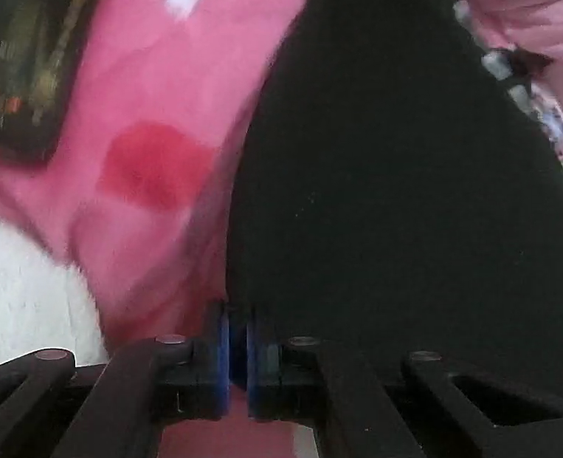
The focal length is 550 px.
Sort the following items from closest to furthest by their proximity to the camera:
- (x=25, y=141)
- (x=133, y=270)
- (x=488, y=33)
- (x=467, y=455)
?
(x=467, y=455) → (x=25, y=141) → (x=133, y=270) → (x=488, y=33)

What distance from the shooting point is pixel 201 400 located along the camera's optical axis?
0.099 m

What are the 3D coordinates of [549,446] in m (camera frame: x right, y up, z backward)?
(0.038, -0.031, -0.068)

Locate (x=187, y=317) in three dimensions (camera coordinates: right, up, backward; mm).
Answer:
(-36, -35, -213)

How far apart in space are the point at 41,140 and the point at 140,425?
0.140 m

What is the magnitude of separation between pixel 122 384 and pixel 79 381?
0.033 feet

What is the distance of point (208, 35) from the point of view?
0.914ft

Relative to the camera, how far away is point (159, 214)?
0.210 meters

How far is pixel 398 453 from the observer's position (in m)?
0.069

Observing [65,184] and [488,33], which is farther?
[488,33]

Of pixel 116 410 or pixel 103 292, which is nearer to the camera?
pixel 116 410

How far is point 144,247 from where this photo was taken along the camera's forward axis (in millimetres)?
205

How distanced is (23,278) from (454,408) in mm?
154

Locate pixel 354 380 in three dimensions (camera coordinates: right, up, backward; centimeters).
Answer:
(1.3, -2.6, -9.1)

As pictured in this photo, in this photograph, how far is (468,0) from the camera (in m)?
0.701

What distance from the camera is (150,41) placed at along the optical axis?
0.247 metres

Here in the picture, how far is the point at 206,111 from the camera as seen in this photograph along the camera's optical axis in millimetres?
252

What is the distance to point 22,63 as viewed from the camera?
192 millimetres

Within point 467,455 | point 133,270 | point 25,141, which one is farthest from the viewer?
point 133,270

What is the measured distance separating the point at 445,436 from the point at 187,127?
0.618 ft

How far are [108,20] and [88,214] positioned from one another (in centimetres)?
10.2

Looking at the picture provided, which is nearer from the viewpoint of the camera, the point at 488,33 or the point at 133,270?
the point at 133,270
